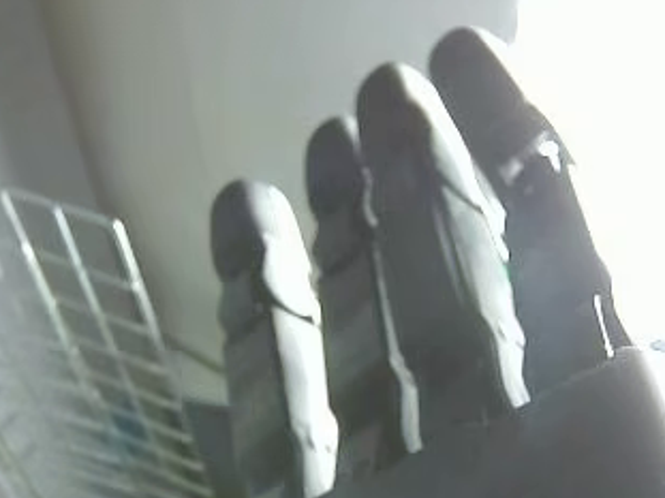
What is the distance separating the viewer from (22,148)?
413 millimetres

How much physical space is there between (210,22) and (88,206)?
15.5cm

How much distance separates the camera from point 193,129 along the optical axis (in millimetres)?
452

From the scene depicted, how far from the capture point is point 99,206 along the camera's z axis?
491mm

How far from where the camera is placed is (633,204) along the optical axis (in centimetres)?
41.8

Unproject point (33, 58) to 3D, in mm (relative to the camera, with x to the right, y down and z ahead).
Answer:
(-167, -105, 410)

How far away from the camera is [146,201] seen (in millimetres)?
496

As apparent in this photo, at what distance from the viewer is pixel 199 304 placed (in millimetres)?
549

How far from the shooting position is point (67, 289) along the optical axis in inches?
18.46

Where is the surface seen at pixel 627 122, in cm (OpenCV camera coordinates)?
(16.4, -6.9, 39.1)

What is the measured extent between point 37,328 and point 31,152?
10.8 centimetres

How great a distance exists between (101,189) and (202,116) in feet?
0.315

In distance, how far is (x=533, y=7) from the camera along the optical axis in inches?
14.37

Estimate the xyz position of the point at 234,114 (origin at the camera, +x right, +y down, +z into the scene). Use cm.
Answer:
(-5.9, -8.0, 43.8)

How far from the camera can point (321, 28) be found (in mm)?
393
